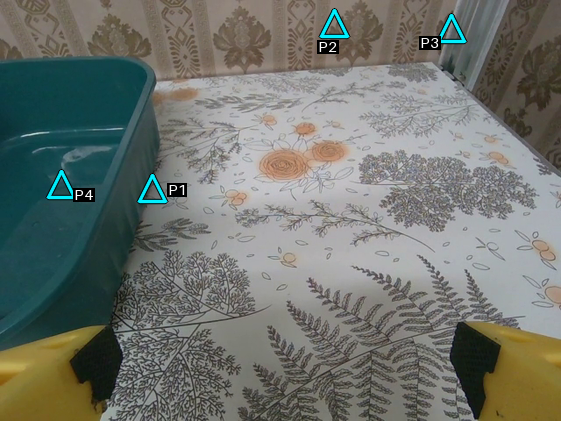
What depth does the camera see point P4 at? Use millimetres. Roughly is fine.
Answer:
Approx. 258 millimeters
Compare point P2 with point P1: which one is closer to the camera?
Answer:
Point P1
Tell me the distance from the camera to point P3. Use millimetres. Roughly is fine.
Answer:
Approx. 432 millimeters
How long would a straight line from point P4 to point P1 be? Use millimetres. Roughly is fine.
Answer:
Approx. 70 millimeters
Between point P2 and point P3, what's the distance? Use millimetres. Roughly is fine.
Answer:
Approx. 155 millimeters
